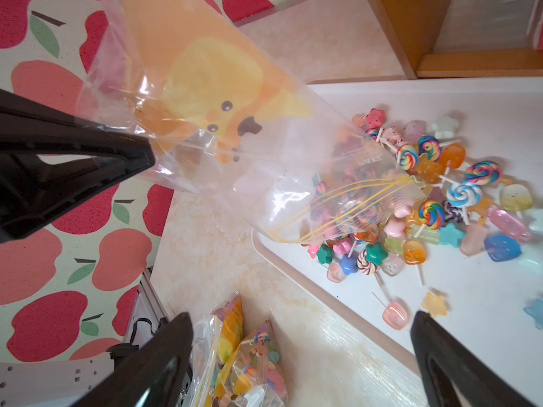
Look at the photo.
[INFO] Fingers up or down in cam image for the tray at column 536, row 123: up
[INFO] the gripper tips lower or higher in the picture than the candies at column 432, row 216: lower
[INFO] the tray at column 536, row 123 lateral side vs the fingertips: right
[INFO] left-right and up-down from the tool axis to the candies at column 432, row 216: right by 0.127 m, down by 0.027 m
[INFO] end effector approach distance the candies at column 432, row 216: 0.129 m
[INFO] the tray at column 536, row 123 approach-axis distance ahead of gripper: 0.140 m
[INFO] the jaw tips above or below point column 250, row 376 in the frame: above
